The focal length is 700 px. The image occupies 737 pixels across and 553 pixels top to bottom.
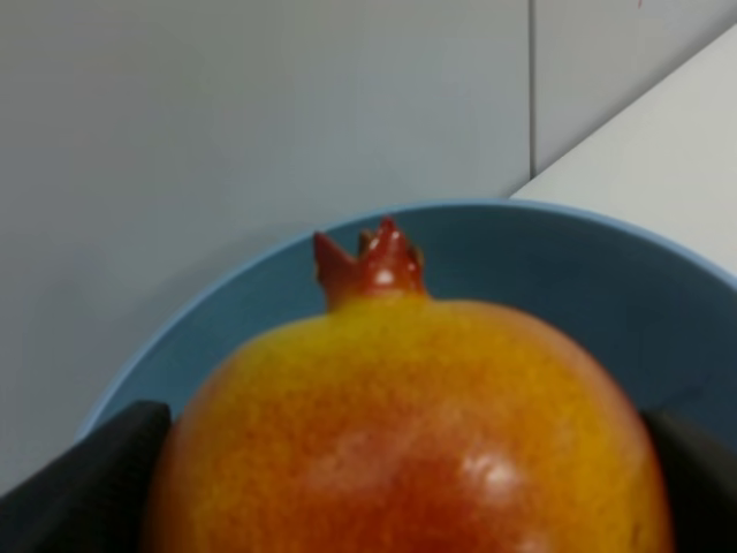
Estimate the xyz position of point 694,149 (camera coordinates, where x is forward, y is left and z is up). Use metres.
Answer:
(0.385, -0.179, 0.067)

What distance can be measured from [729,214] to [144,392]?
0.961ft

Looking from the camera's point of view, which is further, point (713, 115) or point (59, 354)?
point (713, 115)

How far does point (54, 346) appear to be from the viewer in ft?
0.888

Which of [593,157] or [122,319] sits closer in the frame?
[122,319]

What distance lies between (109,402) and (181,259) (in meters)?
0.079

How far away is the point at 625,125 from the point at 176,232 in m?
0.268

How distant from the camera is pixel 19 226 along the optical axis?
9.46 inches

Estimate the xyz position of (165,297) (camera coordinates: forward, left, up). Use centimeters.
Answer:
(28.9, 8.3, -1.1)

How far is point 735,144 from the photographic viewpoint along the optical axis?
1.252ft

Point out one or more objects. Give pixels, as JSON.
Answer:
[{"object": "bowl", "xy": [553, 252]}, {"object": "apple", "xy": [404, 426]}]

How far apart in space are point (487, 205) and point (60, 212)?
0.153 metres

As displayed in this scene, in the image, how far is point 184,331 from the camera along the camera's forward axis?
241 millimetres

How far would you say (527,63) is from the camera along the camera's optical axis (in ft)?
1.100

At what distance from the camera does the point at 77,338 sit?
274 mm

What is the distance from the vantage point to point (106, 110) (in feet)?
0.743

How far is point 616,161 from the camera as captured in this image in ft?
1.280
